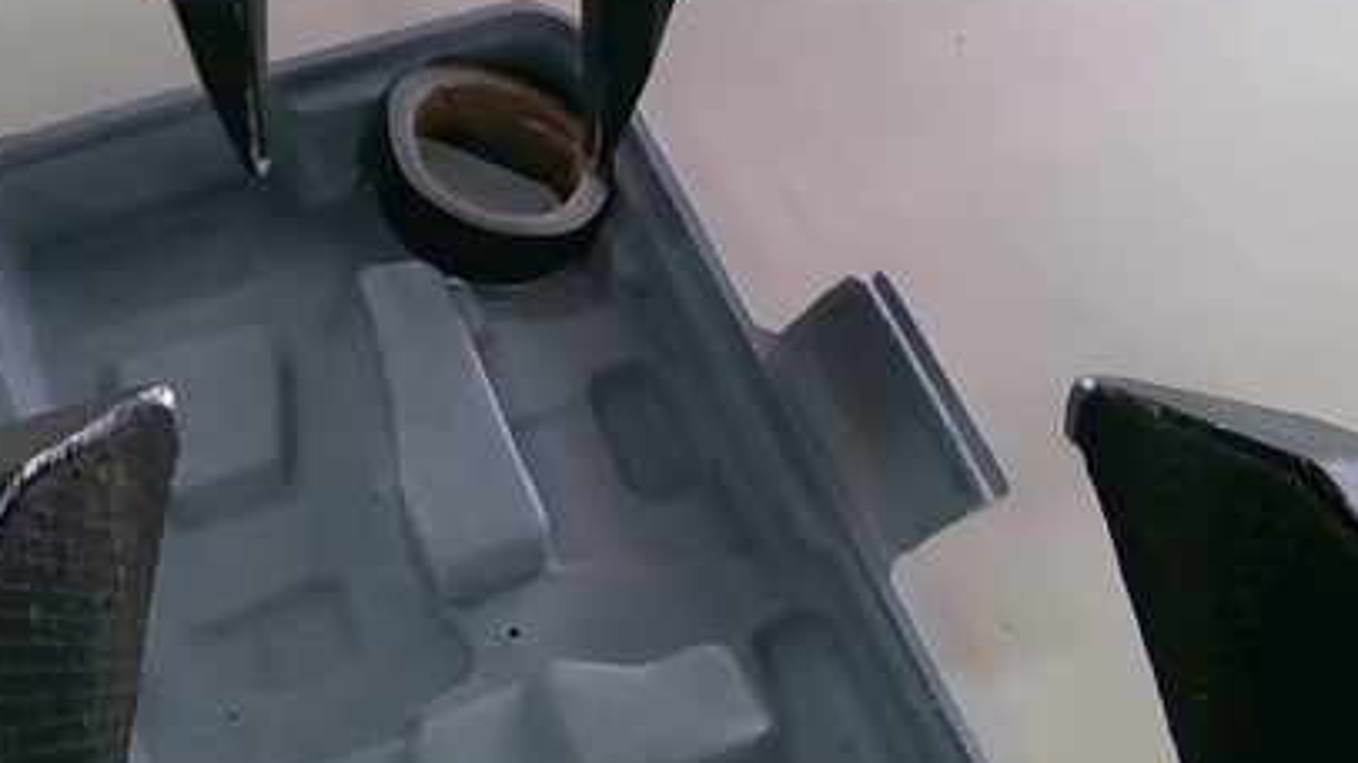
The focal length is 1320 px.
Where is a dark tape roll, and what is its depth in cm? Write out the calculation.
Pixel: (449, 115)
Endpoints: (372, 174), (600, 174)
Apparent size = 600 - 372 = 228 px
Actual size ~ 4.0 cm
Distance from the camera = focal length * actual size / apparent size = 1320 * 4.0 / 228 = 23.2 cm
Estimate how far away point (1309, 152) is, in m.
0.262
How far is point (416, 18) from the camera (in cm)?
26.5
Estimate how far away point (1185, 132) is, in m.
0.262
